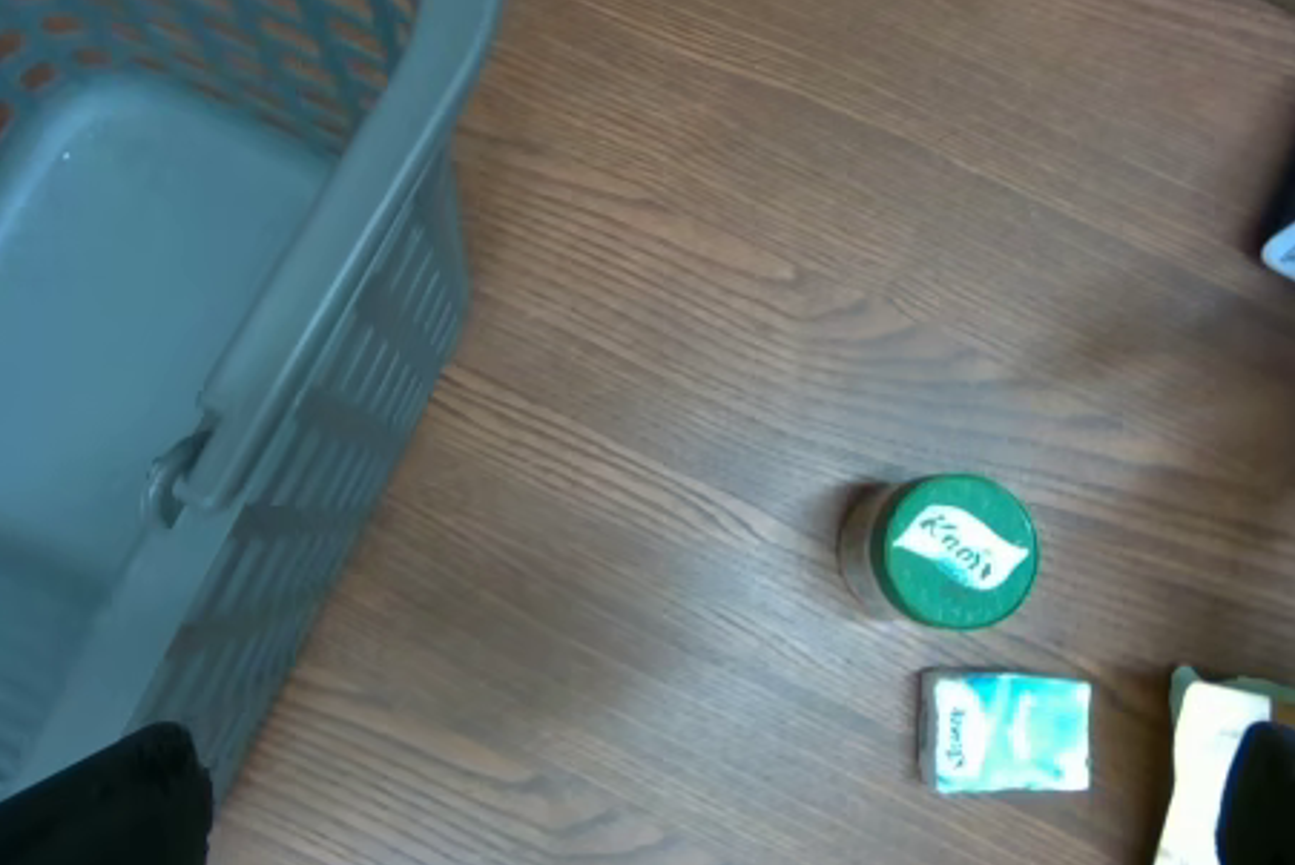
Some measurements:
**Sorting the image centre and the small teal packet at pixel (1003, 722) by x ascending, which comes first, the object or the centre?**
The centre

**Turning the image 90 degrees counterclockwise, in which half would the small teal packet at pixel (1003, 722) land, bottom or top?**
Top

